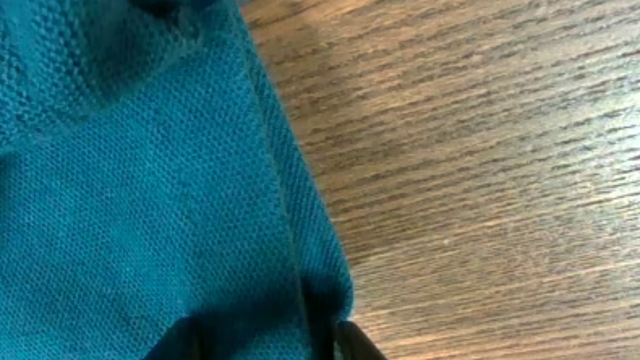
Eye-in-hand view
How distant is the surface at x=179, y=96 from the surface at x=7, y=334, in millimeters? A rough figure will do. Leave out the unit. 70
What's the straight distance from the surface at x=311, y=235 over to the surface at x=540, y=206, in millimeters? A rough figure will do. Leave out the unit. 44
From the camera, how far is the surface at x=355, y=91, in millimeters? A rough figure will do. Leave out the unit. 93
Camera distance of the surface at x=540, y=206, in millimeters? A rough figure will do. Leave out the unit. 103
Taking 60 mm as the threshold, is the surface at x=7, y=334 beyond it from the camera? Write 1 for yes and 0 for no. 1
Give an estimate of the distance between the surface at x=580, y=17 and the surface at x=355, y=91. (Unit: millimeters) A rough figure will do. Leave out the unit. 38
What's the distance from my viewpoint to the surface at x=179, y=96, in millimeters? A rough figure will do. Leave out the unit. 85
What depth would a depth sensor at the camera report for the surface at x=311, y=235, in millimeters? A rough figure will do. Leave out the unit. 98
